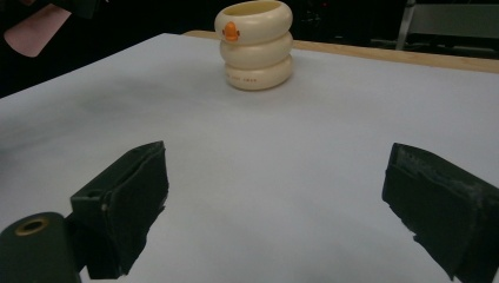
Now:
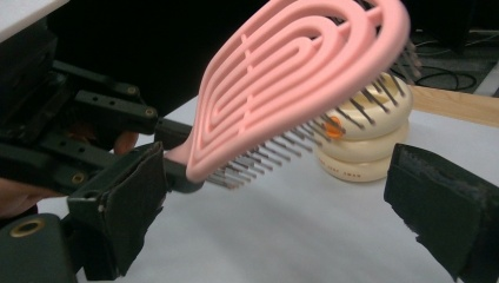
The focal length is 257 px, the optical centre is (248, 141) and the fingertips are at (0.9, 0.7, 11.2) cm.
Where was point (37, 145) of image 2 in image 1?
out of view
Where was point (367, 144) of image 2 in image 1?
[260, 50]
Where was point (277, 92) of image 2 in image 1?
out of view
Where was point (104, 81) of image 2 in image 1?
out of view
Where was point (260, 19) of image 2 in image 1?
out of view
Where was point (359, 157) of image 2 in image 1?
[254, 63]
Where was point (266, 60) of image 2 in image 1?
out of view
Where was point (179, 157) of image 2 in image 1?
out of view
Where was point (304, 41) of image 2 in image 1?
out of view
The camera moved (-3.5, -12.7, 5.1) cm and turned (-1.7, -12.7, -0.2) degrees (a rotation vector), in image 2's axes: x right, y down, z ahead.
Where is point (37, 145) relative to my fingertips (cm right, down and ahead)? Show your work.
Same point in image 1: out of view, so can't triangulate
Estimated depth ≈ 13.4 cm
Right of the camera ≈ -11.2 cm
Down from the camera ≈ 0.2 cm
From the fingertips = (right, down, depth) − fingertips = (-11.2, 0.2, 13.4) − (0.9, 0.7, 11.2) = (-12.1, -0.5, 2.2) cm
Between the fingers? no
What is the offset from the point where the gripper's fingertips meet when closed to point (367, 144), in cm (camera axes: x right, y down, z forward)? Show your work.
Same point in image 1: (260, 50)
Lens distortion: small
Corrected for the turn = (260, 50) rotated by (1.7, 12.7, 0.2) degrees = (319, 38)
Parallax in y = 38 − 144 = -106 px
Pixels from centre = 38 − 141 = -103 px
Depth = (focal length × move down − pixels from centre × move ahead) / parallax = (257 × (-12.7) − (-103) × 5.1) / (-106) = (-3263.9 − (-525.3)) / (-106) = -2738.6 / (-106) = 25.8 cm
Right of the camera = (x − centre x) × depth / focal length = (367 − 248) × 25.8 / 257 = 11.9 cm
Down from the camera = (y − centre y) × depth / focal length = (144 − 141) × 25.8 / 257 = 0.3 cm
From the fingertips = (right, down, depth) − fingertips = (11.9, 0.3, 25.8) − (0.9, 0.7, 11.2) = (11.0, -0.4, 14.6) cm
Between the fingers? no
